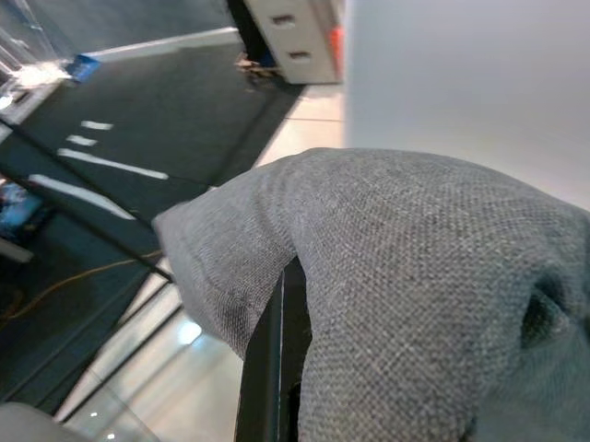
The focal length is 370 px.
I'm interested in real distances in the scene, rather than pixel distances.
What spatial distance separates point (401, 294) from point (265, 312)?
31 mm

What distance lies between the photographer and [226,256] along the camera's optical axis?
119mm

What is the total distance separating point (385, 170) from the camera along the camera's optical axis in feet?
0.27

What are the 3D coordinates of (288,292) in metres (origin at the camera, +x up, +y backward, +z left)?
(-0.016, -0.076, 0.002)

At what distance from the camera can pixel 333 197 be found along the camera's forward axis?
0.08m

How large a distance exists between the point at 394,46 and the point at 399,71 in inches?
1.06

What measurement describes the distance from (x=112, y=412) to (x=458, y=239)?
1.31m

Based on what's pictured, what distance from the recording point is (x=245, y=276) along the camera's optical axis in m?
0.11

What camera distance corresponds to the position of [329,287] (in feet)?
0.22

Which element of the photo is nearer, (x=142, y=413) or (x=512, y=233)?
(x=512, y=233)

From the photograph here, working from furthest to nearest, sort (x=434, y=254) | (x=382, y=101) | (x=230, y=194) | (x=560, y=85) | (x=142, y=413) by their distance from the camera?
(x=142, y=413) > (x=382, y=101) > (x=560, y=85) > (x=230, y=194) > (x=434, y=254)

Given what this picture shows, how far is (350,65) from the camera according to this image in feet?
1.44

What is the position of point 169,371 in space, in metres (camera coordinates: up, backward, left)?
(-0.449, -1.076, 0.363)

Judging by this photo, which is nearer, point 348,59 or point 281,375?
point 281,375

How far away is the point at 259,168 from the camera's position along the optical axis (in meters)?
0.14

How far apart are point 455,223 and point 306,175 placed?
0.165 feet

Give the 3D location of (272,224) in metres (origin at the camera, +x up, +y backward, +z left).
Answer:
(-0.003, -0.112, 0.007)

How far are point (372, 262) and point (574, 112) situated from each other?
362mm

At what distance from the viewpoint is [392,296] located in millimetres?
61

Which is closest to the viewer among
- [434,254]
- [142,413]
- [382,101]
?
[434,254]

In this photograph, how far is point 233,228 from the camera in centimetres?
12.3

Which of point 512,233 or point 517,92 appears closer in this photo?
point 512,233
